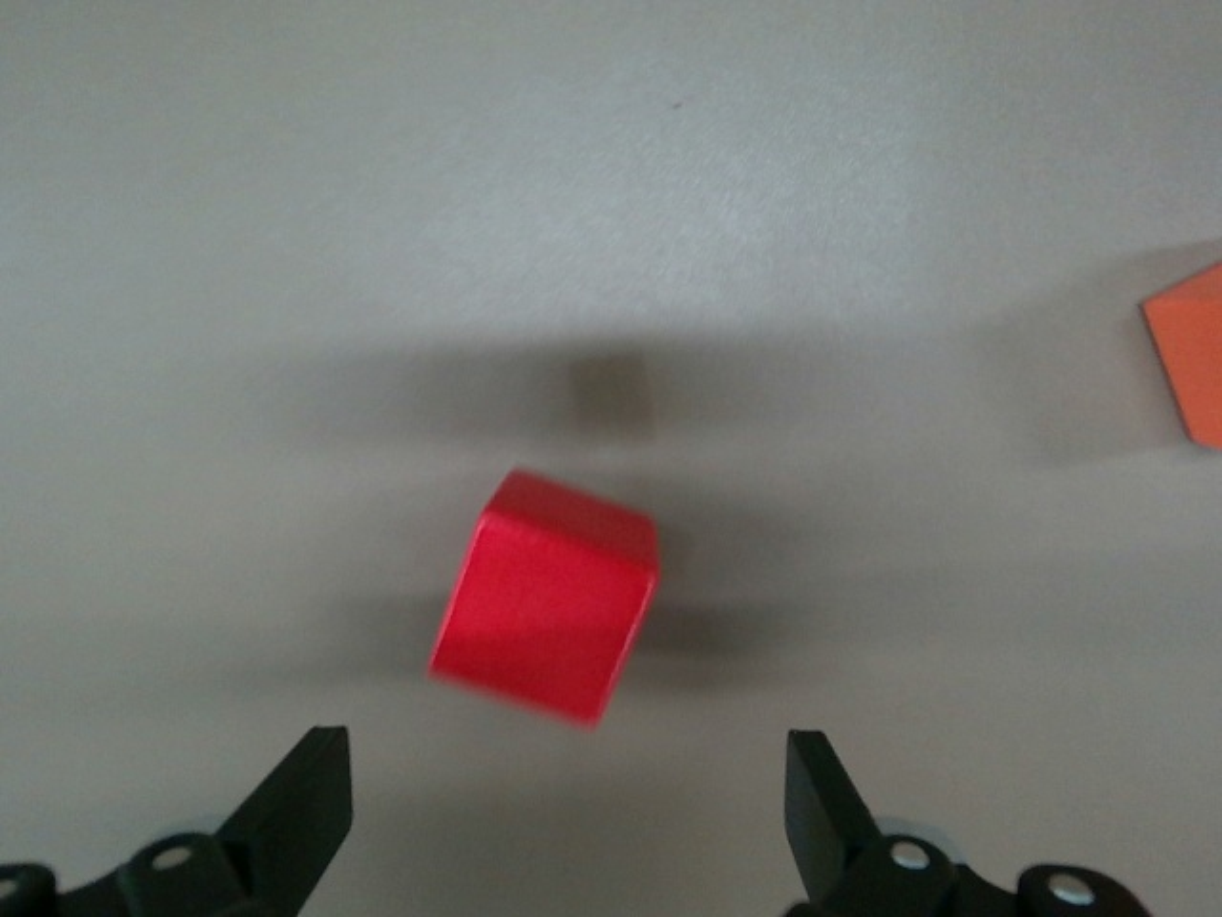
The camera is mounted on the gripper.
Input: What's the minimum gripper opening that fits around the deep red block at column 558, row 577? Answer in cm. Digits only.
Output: 5.0
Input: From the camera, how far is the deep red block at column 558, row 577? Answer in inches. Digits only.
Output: 7.8
